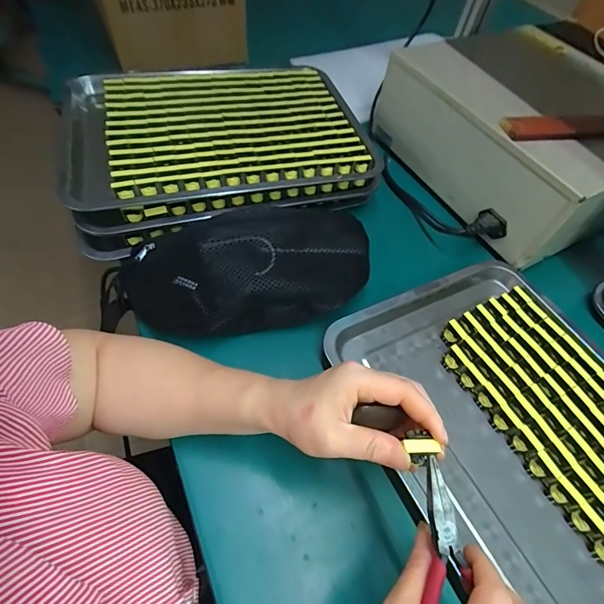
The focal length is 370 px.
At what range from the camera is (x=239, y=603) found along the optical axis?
285 mm

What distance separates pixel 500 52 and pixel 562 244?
35.3 cm

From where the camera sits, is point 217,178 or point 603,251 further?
point 603,251

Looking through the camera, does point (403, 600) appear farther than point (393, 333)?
No

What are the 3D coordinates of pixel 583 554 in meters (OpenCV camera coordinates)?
(0.249, 0.224, 0.330)

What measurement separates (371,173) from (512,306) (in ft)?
0.789

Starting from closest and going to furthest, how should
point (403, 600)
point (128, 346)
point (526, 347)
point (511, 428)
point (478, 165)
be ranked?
point (403, 600), point (128, 346), point (511, 428), point (526, 347), point (478, 165)

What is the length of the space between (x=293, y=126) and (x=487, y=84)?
0.351 meters

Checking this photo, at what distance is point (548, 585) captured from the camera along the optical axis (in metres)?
0.311

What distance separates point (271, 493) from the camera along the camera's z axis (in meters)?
0.325

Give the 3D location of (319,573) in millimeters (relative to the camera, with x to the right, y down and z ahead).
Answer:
(14, 220, 302)

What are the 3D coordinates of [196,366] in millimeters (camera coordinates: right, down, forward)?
(-88, 53, 311)

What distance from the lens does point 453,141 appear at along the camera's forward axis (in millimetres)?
545

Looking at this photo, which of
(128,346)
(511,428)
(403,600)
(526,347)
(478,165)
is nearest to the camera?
(403,600)

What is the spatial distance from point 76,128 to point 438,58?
0.555 m

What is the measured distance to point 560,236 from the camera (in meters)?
0.452

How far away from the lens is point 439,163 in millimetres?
562

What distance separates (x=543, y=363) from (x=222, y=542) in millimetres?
365

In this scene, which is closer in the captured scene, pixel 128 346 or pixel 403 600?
pixel 403 600

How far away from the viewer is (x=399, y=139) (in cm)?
59.0

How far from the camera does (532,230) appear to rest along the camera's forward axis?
0.455 metres

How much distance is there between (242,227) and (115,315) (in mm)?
196

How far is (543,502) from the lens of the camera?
1.173ft
